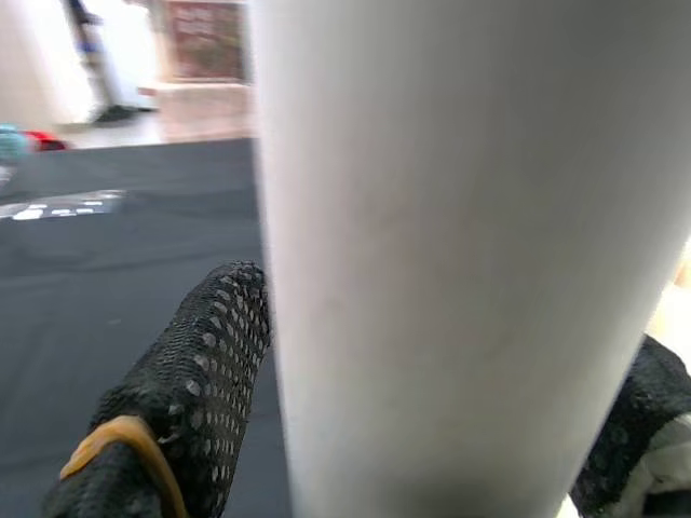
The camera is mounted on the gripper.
### Estimate the camera's range to the spot at [378, 51].
0.043 m

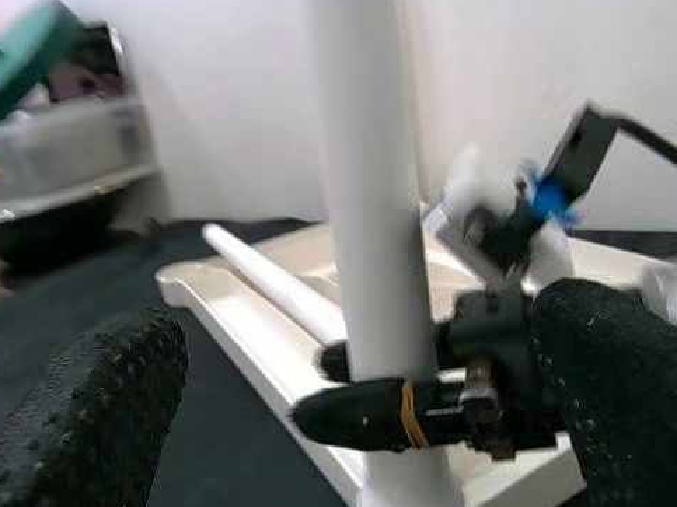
### Estimate the camera's range to the spot at [255, 252].
0.594 m

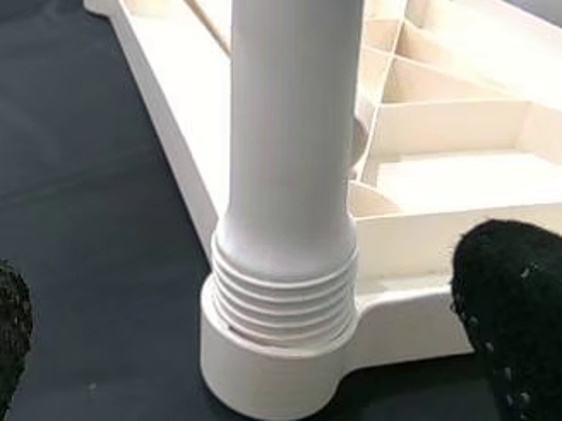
### Estimate the camera's range to the spot at [410, 158].
0.384 m

